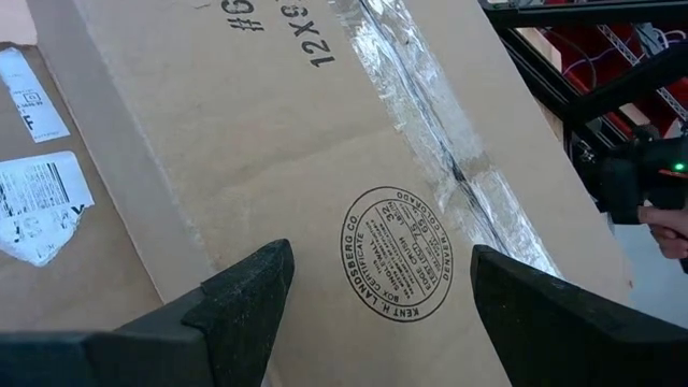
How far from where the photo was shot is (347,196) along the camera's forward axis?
0.132 m

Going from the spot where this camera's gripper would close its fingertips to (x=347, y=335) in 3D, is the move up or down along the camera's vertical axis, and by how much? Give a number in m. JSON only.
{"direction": "down", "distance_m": 0.028}

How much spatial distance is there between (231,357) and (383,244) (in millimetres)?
76

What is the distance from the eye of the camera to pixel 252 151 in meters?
0.119

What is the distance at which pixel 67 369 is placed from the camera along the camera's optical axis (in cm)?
3.5

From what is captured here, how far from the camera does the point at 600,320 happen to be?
61mm

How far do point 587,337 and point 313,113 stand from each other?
10.9 centimetres

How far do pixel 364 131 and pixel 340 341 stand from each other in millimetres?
81

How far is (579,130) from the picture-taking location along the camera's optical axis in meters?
0.523

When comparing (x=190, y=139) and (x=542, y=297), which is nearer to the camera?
(x=542, y=297)

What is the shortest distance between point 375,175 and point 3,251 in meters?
0.179

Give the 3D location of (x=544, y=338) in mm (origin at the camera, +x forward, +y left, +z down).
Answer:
(72, -41, 29)

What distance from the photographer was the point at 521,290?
0.258 ft

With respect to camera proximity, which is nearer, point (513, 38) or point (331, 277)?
point (331, 277)

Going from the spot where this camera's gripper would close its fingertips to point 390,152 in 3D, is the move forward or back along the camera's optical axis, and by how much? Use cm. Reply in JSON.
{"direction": "forward", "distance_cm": 3.9}

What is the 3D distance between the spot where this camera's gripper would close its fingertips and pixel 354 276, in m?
0.019

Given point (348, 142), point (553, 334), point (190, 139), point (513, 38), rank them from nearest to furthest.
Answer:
point (553, 334), point (190, 139), point (348, 142), point (513, 38)

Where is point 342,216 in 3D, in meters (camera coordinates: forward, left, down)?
(0.128, 0.002, 0.007)

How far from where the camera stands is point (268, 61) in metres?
0.132

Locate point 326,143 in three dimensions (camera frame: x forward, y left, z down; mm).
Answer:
(134, 8, -20)

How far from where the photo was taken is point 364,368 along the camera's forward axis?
0.384 feet

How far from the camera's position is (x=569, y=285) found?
0.250 feet

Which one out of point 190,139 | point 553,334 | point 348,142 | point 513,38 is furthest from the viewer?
point 513,38

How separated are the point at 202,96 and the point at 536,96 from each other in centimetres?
51.6

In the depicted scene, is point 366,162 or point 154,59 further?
point 366,162

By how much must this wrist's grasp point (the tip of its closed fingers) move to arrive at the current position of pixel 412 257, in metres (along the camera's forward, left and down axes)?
(0.029, -0.016, 0.005)

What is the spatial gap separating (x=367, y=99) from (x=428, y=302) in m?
0.088
